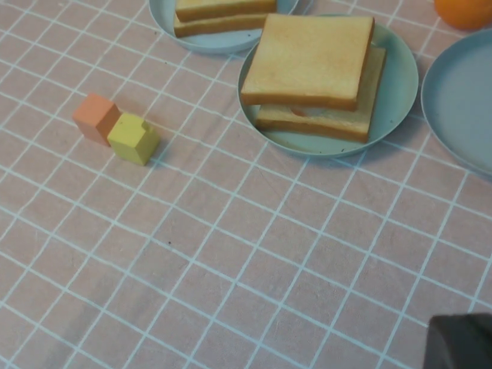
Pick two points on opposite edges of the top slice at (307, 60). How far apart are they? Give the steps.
True span ~ 11.4 cm
Opposite edges: (253, 57), (364, 64)
Span in the image = sqrt((364 - 253)**2 + (64 - 57)**2) = 111 px
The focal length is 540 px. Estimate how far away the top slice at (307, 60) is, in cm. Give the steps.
Distance = focal length * true span / span in the image = 540 * 11.4 / 111 = 55.5 cm
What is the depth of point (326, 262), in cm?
50.0
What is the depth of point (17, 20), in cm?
70.9
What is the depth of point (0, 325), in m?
0.52
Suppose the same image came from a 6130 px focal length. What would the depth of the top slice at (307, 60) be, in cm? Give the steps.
Distance = focal length * true span / span in the image = 6130 * 11.4 / 111 = 629.6 cm
